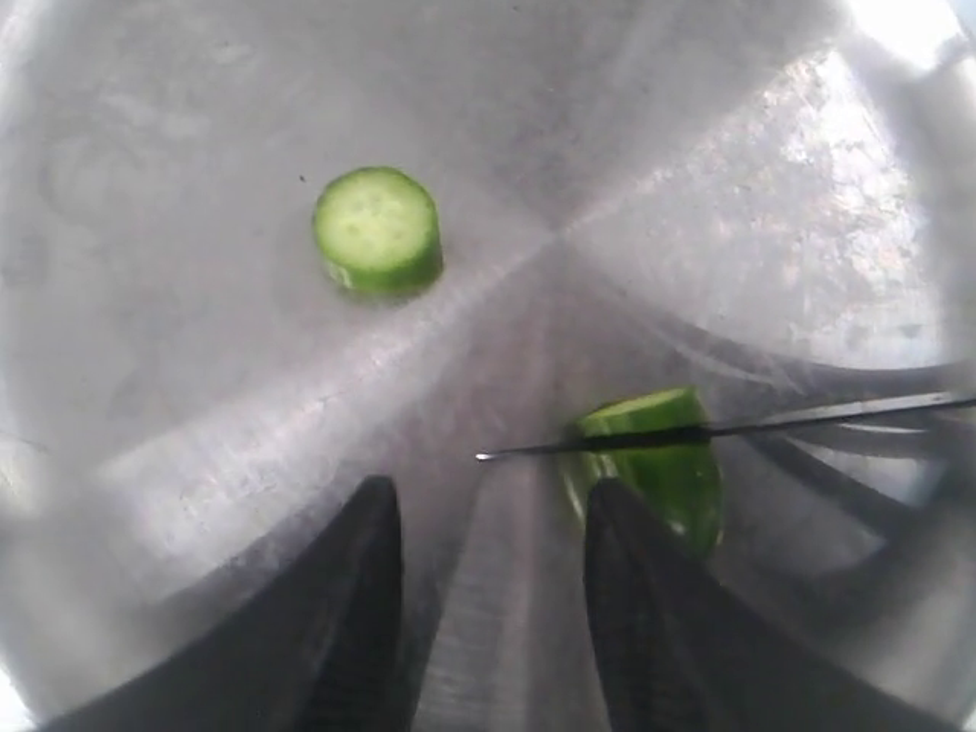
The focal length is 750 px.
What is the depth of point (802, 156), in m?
0.19
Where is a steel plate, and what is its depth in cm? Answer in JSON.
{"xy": [170, 397], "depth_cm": 14.1}
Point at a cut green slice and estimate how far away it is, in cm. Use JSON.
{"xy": [377, 227], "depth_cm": 15.0}
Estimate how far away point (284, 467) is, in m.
0.14
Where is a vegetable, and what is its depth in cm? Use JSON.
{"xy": [659, 468], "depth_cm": 14.1}
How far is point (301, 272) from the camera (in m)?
0.15
